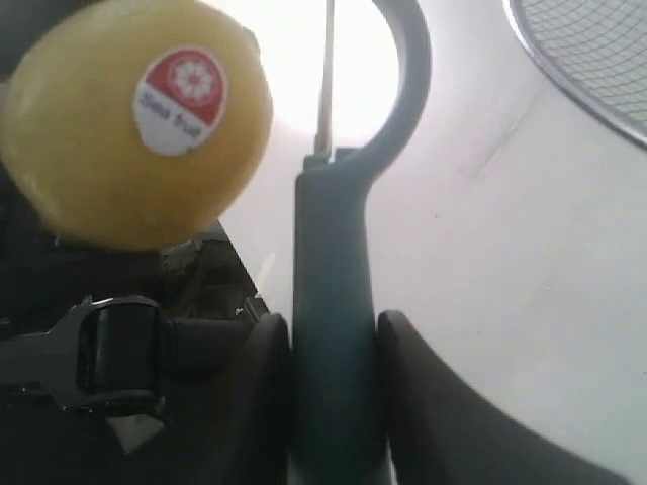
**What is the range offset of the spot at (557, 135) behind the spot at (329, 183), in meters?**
Approx. 0.169 m

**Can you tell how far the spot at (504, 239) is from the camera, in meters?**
Approx. 0.298 m

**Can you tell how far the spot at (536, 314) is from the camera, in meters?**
Approx. 0.271 m

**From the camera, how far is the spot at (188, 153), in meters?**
Approx. 0.104 m

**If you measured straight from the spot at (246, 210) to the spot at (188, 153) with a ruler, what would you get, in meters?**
Approx. 0.536 m

